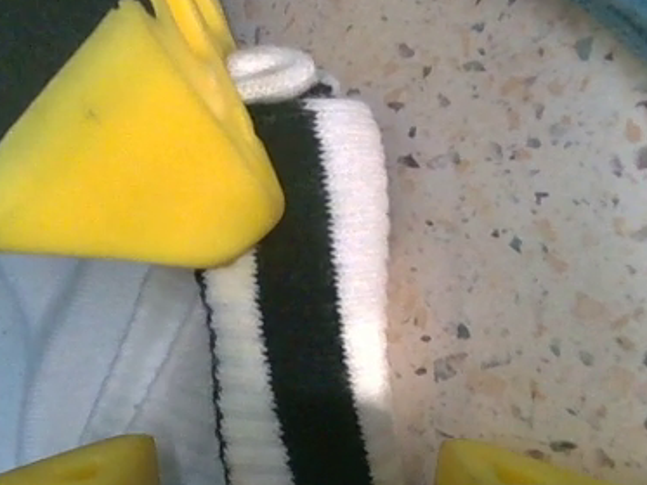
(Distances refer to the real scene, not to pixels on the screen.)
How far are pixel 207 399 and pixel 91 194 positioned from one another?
0.162 feet

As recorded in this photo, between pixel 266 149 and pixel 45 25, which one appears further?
pixel 266 149

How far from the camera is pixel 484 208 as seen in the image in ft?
0.313

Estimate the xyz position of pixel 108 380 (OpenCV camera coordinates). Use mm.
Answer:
(-38, 24, 116)

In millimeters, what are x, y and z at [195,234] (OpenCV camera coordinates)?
(-16, -1, 84)

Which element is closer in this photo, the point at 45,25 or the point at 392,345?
the point at 45,25

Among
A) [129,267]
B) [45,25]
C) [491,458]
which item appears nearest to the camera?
[45,25]

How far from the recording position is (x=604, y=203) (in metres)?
0.087

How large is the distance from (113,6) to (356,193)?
0.134 feet

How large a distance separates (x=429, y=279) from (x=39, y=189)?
2.18 inches

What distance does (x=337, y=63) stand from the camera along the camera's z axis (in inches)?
4.32

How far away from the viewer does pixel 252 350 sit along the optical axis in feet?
0.303

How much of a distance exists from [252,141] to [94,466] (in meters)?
0.044

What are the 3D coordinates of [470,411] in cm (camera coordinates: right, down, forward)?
(2.0, 2.3, 9.5)

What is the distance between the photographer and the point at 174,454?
0.112 meters

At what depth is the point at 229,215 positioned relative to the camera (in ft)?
0.277

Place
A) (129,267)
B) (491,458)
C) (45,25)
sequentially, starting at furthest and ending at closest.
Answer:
(129,267), (491,458), (45,25)

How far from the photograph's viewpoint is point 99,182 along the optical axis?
73 millimetres

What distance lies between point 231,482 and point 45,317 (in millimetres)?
57

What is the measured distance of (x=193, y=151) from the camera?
7.5cm

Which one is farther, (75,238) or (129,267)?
(129,267)

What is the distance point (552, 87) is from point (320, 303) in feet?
0.139

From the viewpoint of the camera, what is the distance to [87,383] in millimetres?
120
